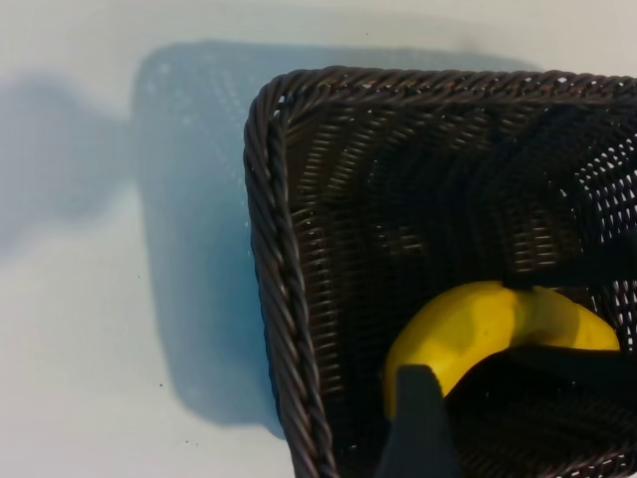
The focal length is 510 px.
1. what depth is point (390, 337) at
209 millimetres
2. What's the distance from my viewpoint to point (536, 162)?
223 millimetres
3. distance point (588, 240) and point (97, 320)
219 millimetres
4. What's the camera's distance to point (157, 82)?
192 millimetres
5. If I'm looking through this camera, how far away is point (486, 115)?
181 millimetres
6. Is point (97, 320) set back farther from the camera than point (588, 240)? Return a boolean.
False
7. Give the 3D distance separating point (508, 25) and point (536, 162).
97 millimetres
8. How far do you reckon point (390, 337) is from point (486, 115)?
93 millimetres
